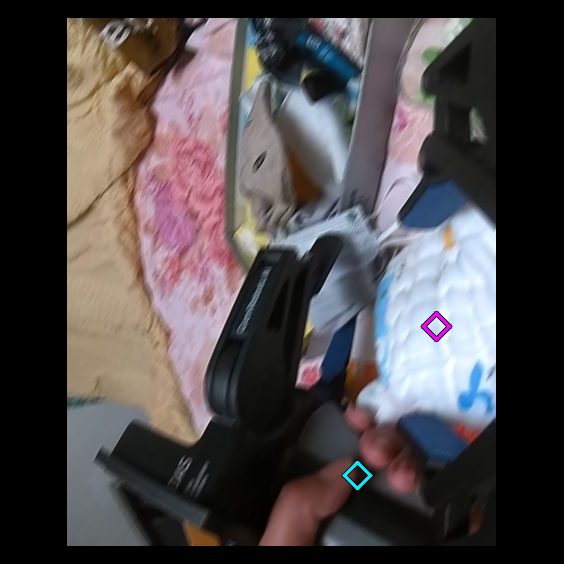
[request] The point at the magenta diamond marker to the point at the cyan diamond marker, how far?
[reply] roughly 74 millimeters
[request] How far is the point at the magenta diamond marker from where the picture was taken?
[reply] roughly 139 millimeters
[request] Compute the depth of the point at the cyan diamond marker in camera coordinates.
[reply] roughly 140 millimeters
